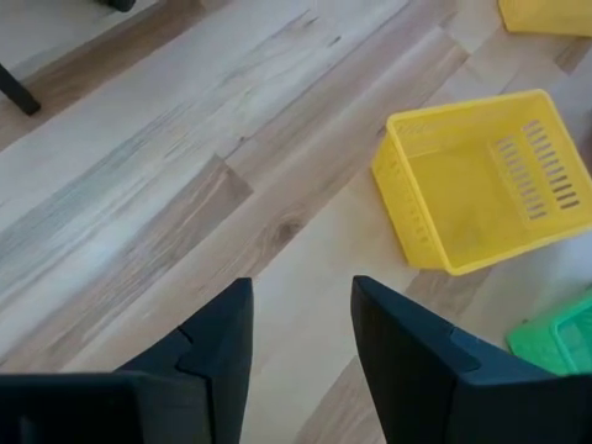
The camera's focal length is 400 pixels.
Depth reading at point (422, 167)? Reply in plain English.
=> The z-distance from the camera to point (422, 167) is 33.9cm.
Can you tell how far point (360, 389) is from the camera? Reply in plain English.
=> The camera sees point (360, 389) at a depth of 27.7cm.
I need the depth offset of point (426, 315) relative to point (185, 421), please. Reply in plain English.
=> Along the optical axis, point (426, 315) is offset behind point (185, 421) by 3.5cm.
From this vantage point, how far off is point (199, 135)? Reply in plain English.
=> The estimated depth of point (199, 135) from the camera is 29.1cm.
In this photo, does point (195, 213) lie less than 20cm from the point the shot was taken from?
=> nope
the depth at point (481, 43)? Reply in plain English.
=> In this image, the depth of point (481, 43) is roughly 41.0cm.
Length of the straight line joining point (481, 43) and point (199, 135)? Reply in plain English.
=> The Euclidean distance from point (481, 43) to point (199, 135) measures 30.3cm.
